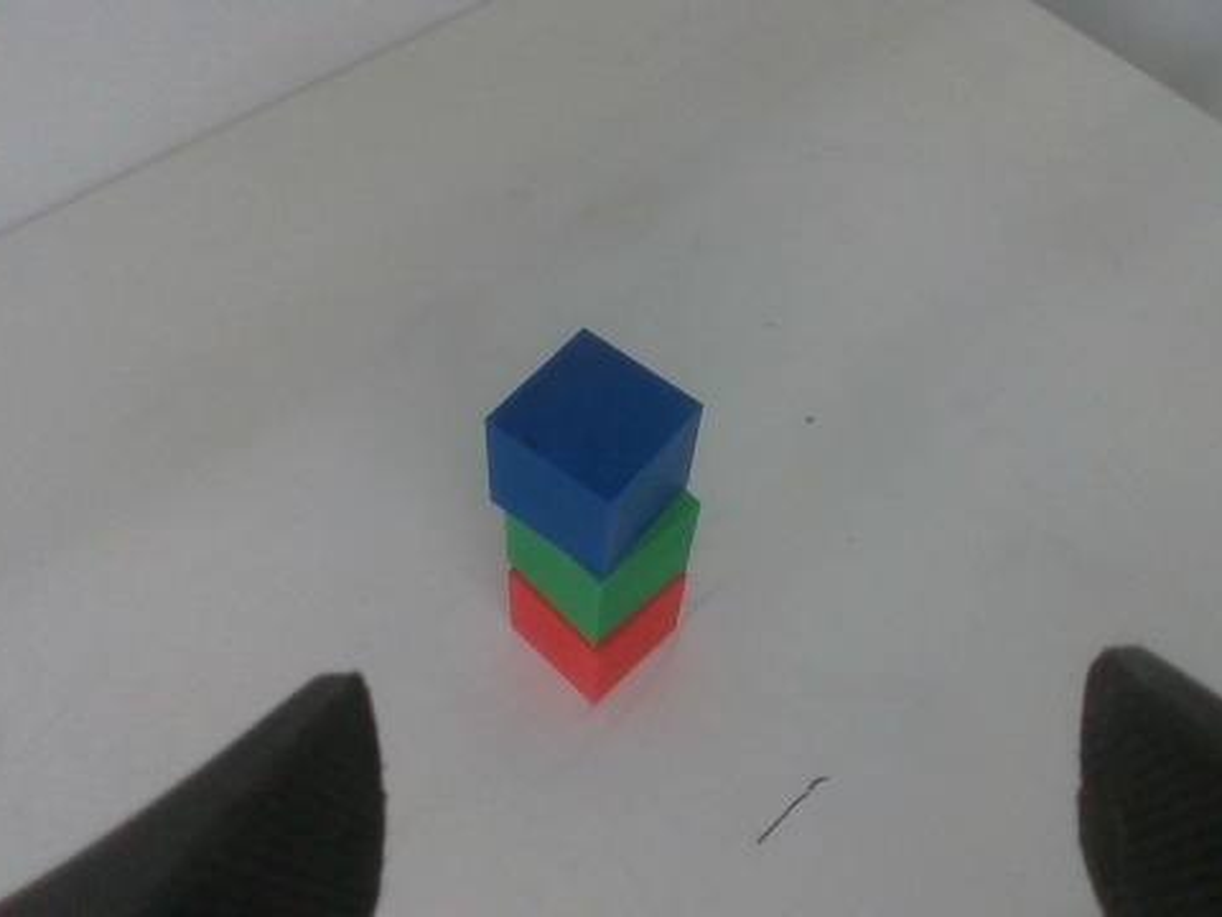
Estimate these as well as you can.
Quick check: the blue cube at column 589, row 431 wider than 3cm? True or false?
true
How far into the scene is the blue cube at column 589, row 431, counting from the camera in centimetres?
It's 35.8cm away.
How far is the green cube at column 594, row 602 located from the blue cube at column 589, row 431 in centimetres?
That's roughly 7.4cm.
